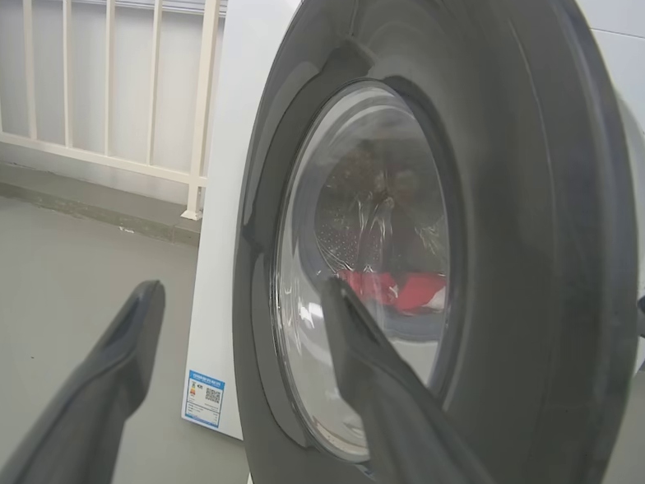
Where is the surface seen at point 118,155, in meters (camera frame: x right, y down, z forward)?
(-0.740, -0.317, 1.347)

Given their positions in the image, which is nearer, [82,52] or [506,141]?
[506,141]

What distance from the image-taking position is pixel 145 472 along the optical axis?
0.59 metres

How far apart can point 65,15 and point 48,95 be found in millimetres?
293

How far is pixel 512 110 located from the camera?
0.13 metres

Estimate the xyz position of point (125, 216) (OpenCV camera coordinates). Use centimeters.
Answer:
(-67.7, -8.6, 128.8)

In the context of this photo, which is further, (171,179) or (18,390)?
(171,179)

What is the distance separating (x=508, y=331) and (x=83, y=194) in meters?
1.53

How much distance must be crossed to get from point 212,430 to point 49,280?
24.69 inches

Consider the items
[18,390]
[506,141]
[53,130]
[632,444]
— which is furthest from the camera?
[53,130]

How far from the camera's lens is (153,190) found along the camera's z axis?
55.95 inches

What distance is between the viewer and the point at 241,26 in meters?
0.45

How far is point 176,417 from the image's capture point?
2.303ft

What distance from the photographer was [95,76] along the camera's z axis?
1235 millimetres

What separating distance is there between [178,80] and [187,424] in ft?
3.40

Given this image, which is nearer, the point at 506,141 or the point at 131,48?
the point at 506,141

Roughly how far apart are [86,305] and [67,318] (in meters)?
0.06

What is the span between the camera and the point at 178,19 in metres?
1.14

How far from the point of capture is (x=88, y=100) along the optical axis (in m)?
1.27

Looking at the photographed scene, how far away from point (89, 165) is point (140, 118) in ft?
1.02

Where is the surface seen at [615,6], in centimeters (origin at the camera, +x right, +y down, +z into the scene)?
(28.3, -22.9, 41.9)

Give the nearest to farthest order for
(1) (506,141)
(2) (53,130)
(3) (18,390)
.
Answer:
(1) (506,141) < (3) (18,390) < (2) (53,130)

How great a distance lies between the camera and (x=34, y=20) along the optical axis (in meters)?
1.16
